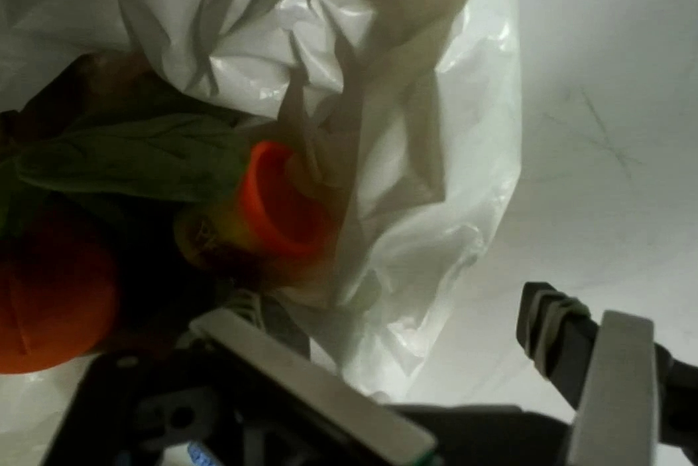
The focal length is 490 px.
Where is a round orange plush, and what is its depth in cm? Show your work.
Pixel: (4, 294)
Opposite edges: (4, 373), (15, 238)
Apparent size = √((15 - 4)² + (373 - 238)²) = 135 px
True size ≈ 5.0 cm
Depth = focal length · true size / apparent size = 490 · 5.0 / 135 = 18.1 cm
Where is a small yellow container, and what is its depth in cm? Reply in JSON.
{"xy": [211, 234], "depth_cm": 20.0}
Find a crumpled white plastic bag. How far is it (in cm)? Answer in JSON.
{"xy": [429, 148], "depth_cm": 15.2}
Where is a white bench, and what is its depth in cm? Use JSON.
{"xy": [615, 153], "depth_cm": 17.0}
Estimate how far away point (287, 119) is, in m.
0.209
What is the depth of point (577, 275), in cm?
17.4
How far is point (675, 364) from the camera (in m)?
0.113
